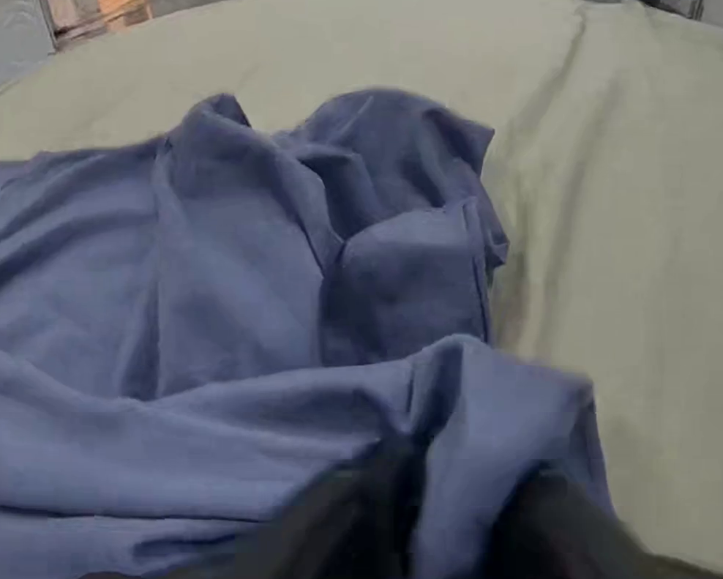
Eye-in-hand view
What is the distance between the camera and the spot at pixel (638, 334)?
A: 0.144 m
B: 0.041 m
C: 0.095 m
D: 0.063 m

A

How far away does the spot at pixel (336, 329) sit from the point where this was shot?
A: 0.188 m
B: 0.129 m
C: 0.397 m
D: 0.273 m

B

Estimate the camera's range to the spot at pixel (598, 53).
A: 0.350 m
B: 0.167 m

A

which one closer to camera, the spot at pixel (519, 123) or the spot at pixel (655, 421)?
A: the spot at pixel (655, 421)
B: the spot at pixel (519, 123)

A

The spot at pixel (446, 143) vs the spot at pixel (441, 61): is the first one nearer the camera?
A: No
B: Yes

B

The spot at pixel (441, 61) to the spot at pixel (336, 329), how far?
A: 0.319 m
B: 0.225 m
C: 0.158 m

A

